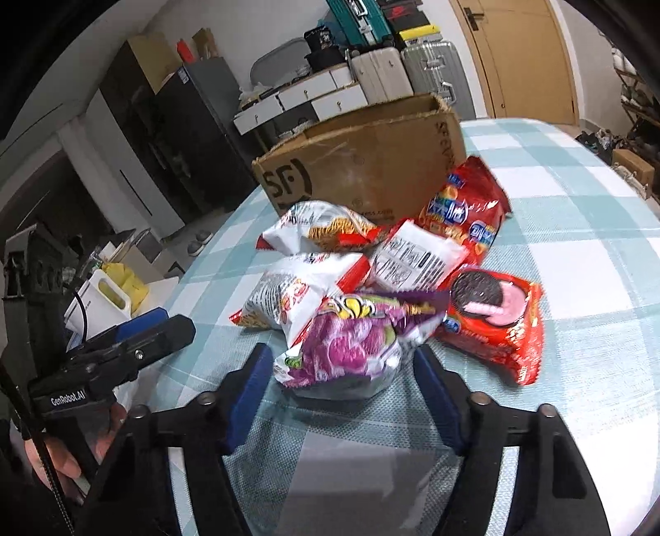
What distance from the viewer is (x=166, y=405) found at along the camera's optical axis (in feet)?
0.65

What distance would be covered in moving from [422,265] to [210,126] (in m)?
2.40

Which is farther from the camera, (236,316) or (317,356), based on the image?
(236,316)

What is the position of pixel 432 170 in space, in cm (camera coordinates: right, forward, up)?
(7.4, 18.2, 9.3)

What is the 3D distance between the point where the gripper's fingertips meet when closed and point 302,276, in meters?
0.06

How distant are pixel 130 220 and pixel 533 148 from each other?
4.12 metres

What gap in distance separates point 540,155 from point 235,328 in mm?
459

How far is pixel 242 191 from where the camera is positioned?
2.21 m

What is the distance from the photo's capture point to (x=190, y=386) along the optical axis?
8.08 inches

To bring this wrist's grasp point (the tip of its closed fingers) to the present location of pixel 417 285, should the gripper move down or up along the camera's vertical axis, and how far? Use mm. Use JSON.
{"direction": "up", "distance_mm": 37}

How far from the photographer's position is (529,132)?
0.30 meters

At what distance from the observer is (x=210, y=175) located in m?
2.15

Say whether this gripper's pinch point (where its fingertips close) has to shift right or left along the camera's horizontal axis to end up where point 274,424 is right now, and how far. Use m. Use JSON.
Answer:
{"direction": "left", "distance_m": 0.046}

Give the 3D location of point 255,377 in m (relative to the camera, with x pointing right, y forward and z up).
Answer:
(-0.034, 0.092, -0.037)

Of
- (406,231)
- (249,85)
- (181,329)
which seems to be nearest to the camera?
(181,329)

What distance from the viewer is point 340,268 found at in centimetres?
17.3

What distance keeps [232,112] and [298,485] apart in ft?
8.29

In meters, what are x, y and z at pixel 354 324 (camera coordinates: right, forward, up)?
(0.006, 0.111, -0.017)

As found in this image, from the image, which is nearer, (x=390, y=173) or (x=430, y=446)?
(x=430, y=446)

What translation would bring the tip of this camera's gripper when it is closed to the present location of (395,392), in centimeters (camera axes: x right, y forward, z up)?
(3.1, 0.7, -2.6)

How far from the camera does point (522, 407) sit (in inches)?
3.83

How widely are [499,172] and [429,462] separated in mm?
314

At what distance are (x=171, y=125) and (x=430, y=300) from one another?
2.87 meters

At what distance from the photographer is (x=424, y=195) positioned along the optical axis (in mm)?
202

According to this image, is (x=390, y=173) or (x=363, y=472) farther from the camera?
(x=390, y=173)

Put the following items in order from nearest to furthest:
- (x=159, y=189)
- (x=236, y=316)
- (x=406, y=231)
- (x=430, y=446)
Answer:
(x=430, y=446), (x=406, y=231), (x=236, y=316), (x=159, y=189)

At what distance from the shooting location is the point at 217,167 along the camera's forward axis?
205.8 centimetres
